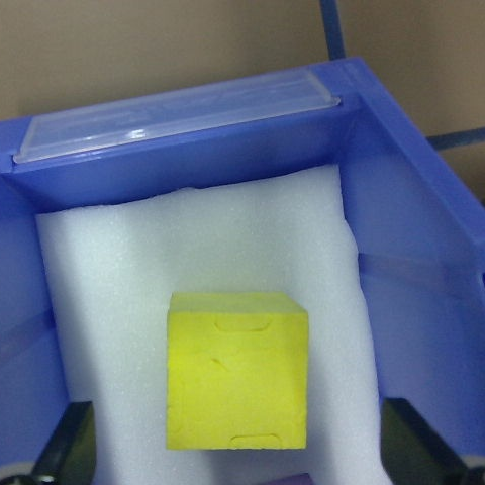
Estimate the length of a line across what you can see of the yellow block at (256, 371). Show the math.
True size ≈ 5.8 cm
Opposite edges: (168, 371), (306, 371)
Size in pixels = 306 - 168 = 138 px
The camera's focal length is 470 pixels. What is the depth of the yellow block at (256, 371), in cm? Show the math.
Distance from the camera = focal length · true size / size in pixels = 470 · 5.8 / 138 = 19.8 cm
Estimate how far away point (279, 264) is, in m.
0.26
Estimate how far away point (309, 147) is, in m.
0.24
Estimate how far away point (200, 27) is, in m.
0.29
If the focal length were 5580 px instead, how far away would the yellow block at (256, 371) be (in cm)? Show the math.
Distance from the camera = focal length · true size / size in pixels = 5580 · 5.8 / 138 = 234.5 cm
